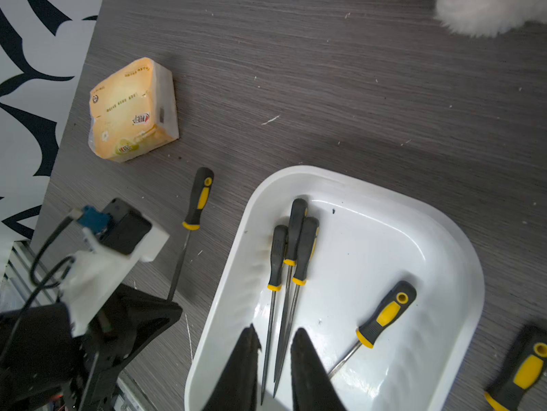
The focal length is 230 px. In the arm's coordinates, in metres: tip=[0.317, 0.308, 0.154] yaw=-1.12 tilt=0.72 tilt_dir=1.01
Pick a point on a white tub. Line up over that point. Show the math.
White tub: at (387, 238)
Going straight down, the gripper lands at: (341, 283)
Offset right in the picture ≈ 0.042 m
Offset up in the picture ≈ 0.039 m
Picture right, in the arm's axes = (cos(yaw), sin(yaw)) = (cos(-1.12), sin(-1.12)) = (0.436, -0.900)
Picture up, in the arm's axes = (-sin(yaw), cos(yaw)) = (0.900, 0.436)
Move = offset right × picture right + offset up × picture up = 0.042 × (0.436, -0.900) + 0.039 × (0.900, 0.436) = (0.053, -0.021) m
New position = tip + move = (0.317, 0.308) + (0.053, -0.021) = (0.370, 0.287) m
Length of the move = √(0.053² + (-0.021)²) = 0.057 m
Lined up already (within 0.02 m)? 0.057 ≥ 0.02, so no
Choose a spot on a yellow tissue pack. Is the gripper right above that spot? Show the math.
Yellow tissue pack: at (131, 100)
Going straight down, the gripper lands at: (341, 283)
Offset right in the picture ≈ -0.256 m
Offset up in the picture ≈ 0.207 m
Picture right, in the arm's axes = (cos(yaw), sin(yaw)) = (cos(-1.12), sin(-1.12)) = (0.436, -0.900)
Picture up, in the arm's axes = (-sin(yaw), cos(yaw)) = (0.900, 0.436)
Move = offset right × picture right + offset up × picture up = -0.256 × (0.436, -0.900) + 0.207 × (0.900, 0.436) = (0.075, 0.321) m
New position = tip + move = (0.317, 0.308) + (0.075, 0.321) = (0.392, 0.629) m
Length of the move = √(0.075² + 0.321²) = 0.330 m
Lined up (within 0.02 m)? 0.330 ≥ 0.02, so no
